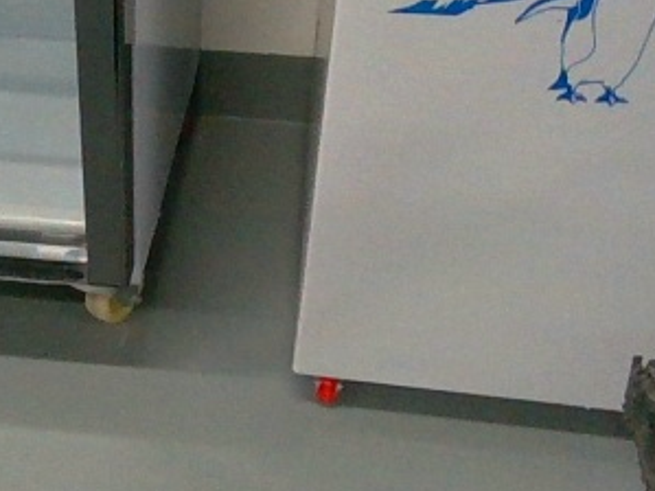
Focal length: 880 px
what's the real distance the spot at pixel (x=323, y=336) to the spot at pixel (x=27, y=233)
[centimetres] About 28 cm.
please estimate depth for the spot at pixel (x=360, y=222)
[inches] About 27 in.
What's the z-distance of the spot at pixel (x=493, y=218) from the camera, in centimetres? About 68 cm.
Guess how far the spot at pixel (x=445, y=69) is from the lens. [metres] About 0.62 m.
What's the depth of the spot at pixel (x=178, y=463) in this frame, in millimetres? About 775 mm.
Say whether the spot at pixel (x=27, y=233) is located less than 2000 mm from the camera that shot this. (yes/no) Yes.
